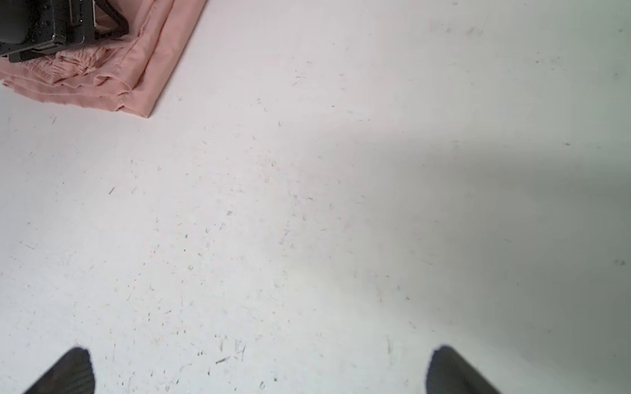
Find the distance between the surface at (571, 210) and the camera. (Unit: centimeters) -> 23.1
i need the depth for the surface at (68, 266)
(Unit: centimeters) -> 33.2
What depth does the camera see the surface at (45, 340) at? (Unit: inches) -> 12.3
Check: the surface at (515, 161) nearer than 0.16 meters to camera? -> No
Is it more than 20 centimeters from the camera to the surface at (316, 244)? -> Yes
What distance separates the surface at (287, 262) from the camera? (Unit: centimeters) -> 27.0
